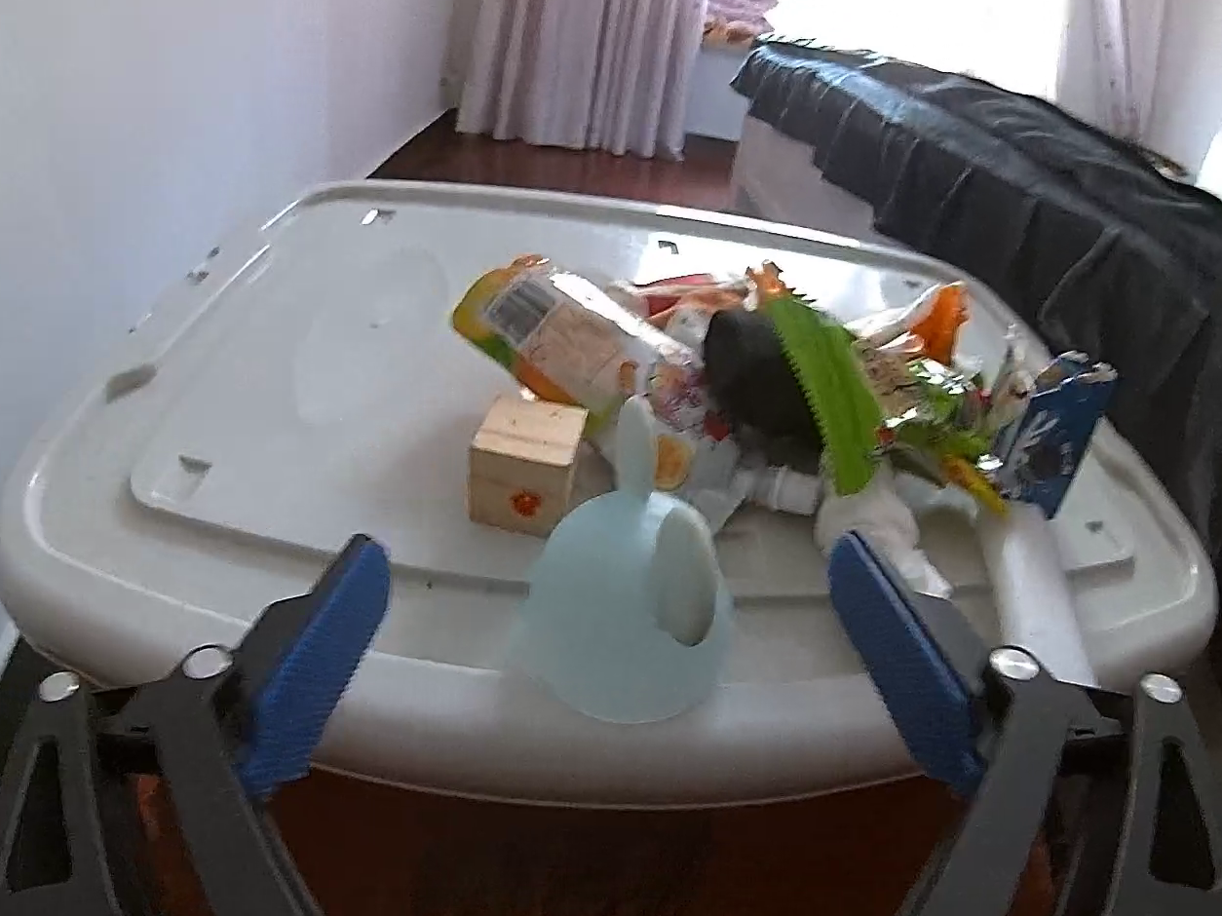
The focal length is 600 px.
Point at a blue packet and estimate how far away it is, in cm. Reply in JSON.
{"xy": [1052, 433], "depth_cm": 22.5}
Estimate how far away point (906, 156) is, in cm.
66.8
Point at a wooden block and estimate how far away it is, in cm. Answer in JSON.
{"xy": [527, 467], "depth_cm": 19.6}
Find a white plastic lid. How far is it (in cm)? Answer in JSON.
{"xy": [220, 433], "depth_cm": 22.2}
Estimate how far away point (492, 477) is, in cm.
20.0
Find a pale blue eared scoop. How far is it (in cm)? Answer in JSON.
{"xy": [630, 618], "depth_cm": 14.4}
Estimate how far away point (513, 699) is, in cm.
15.4
